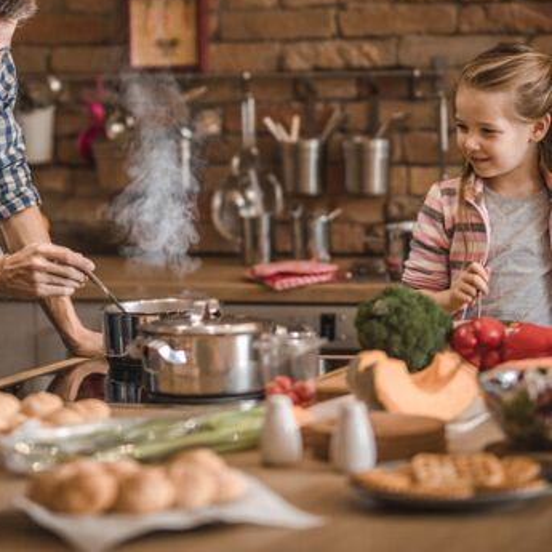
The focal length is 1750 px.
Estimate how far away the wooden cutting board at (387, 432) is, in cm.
239.6
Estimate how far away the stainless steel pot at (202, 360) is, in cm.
282.2
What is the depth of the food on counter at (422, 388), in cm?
267.2
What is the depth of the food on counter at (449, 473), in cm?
211.5
